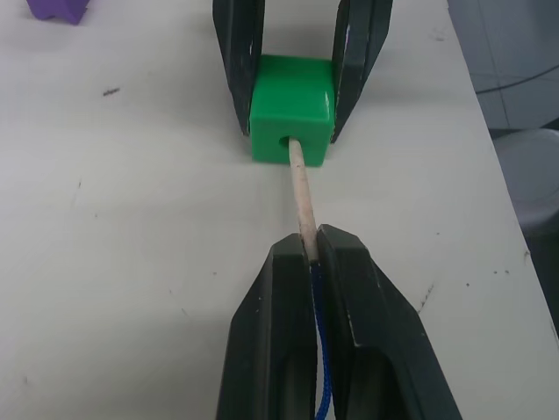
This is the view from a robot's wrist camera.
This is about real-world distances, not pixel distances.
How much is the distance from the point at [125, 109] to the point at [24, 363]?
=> About 10.1 cm apart.
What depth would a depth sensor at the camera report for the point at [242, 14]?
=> Depth: 11.1 cm.
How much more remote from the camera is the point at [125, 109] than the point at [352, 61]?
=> 3.4 cm.
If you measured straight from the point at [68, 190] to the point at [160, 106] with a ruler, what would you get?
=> The distance is about 5.0 cm.
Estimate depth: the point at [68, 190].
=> Maybe 13.3 cm.
